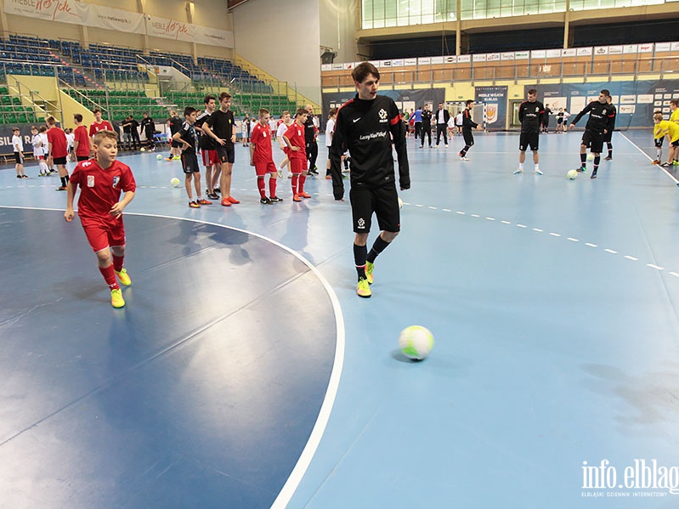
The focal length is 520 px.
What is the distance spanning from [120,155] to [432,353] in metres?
22.0

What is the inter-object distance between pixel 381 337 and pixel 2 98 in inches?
951

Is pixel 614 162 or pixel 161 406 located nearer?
pixel 161 406

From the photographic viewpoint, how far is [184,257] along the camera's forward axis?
7.00m

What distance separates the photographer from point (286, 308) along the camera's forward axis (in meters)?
5.16

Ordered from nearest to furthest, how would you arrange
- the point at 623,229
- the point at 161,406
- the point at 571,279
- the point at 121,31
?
the point at 161,406, the point at 571,279, the point at 623,229, the point at 121,31

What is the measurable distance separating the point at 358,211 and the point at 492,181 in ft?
27.9

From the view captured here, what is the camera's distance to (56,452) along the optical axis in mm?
3042

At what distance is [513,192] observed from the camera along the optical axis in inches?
439

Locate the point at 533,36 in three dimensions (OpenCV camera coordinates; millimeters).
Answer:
(16791, -18859, 45168)

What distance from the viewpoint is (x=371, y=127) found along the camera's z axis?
16.4 ft

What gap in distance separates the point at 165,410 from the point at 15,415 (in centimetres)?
99

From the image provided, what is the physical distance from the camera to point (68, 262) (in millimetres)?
6891

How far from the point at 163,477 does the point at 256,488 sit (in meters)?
0.53

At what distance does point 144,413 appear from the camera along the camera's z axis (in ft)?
11.2

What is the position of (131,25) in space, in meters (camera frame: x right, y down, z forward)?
(-14.49, -15.91, 35.96)

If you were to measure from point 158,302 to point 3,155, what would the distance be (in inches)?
789

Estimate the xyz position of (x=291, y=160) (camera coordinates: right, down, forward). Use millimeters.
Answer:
(-996, -1972, 10840)

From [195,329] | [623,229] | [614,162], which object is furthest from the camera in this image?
[614,162]

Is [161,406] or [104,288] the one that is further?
[104,288]

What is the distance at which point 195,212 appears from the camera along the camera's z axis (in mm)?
10087

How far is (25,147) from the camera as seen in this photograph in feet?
71.2

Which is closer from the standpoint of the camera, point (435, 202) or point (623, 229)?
point (623, 229)
